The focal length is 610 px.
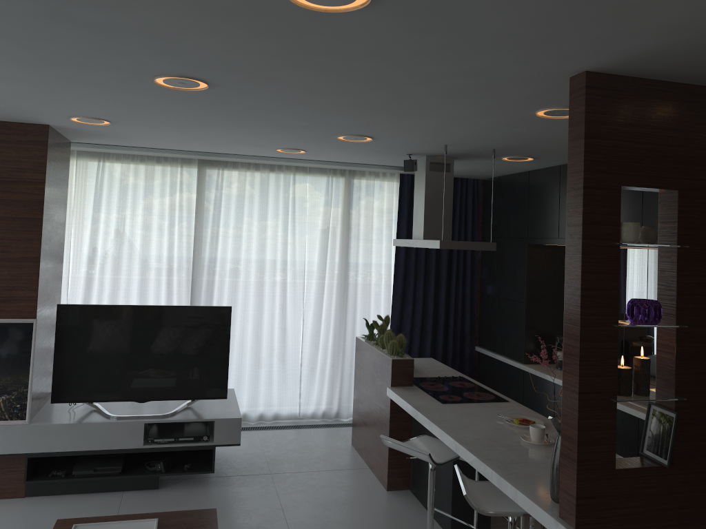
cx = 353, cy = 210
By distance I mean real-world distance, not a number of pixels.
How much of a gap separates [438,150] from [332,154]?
0.96m

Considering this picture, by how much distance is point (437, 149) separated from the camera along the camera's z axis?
466 cm

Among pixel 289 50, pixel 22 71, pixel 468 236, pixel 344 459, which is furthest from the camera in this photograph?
pixel 468 236

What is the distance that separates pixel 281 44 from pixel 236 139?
2372 mm

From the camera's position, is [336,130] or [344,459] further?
[344,459]

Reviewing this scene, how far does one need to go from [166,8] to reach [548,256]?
459cm

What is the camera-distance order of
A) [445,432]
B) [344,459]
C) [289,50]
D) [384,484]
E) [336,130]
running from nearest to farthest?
[289,50] < [445,432] < [336,130] < [384,484] < [344,459]

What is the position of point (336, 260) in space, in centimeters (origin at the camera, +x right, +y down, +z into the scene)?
(-17, 51, 628)

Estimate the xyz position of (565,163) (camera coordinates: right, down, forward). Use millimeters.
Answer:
(1787, -392, 5117)

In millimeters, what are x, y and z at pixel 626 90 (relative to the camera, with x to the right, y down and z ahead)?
(1110, -486, 2473)

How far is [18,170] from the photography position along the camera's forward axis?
13.7 feet

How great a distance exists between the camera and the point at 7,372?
13.5 feet

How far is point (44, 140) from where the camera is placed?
4236mm

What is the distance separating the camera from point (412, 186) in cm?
645

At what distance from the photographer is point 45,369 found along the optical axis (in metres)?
4.53

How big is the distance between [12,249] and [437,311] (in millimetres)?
4060

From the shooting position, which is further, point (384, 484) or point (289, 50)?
point (384, 484)

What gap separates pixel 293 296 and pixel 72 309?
7.35 feet

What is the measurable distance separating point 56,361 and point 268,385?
7.25 feet

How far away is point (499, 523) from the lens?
4.03 metres

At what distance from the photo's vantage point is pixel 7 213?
164 inches

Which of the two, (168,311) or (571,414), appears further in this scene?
(168,311)

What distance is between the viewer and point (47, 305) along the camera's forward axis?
176 inches
